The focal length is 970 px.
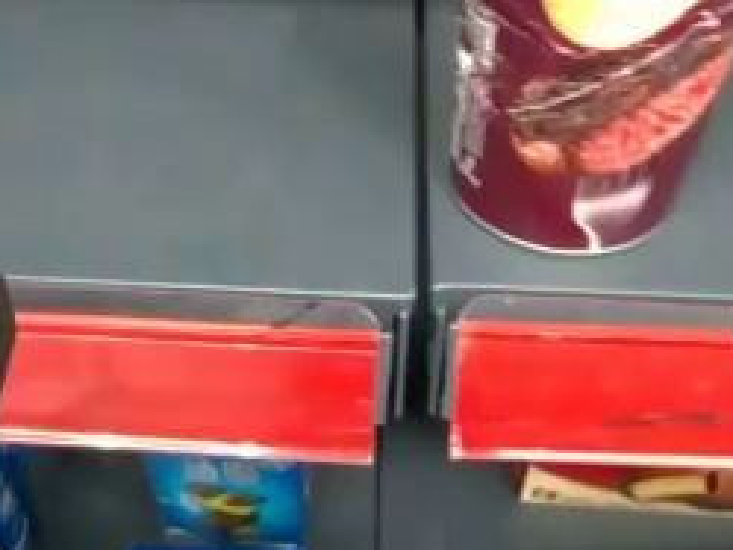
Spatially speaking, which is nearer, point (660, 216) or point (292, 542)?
point (660, 216)

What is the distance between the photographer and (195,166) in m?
0.296

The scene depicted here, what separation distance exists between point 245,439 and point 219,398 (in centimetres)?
1.4

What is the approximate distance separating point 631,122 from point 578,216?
0.103ft

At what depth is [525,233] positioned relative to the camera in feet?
0.876

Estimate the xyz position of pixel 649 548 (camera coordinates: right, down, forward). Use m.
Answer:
(0.181, 0.178, 0.621)

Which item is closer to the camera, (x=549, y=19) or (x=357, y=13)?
(x=549, y=19)

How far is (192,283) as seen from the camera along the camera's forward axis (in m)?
0.264

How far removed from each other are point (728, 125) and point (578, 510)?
389 millimetres

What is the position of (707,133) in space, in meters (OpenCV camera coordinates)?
(0.104, -0.043, 0.304)

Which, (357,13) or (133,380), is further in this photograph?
(357,13)

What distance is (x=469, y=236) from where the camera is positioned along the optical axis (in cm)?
27.5

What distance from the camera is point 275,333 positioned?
0.254 m

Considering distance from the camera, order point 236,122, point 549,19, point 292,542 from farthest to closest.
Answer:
point 292,542, point 236,122, point 549,19

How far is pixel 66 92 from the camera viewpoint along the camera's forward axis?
319 millimetres

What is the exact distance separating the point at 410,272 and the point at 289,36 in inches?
4.63

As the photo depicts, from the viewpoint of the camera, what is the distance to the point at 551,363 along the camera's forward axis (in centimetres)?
25.4

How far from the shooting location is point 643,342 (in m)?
0.252

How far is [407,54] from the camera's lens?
334mm

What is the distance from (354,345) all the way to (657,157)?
90 millimetres

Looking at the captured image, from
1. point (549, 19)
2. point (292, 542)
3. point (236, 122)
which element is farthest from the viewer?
point (292, 542)

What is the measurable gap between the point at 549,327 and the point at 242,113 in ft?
0.408

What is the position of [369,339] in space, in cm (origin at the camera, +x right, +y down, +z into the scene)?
(0.0, 1.8, 25.3)
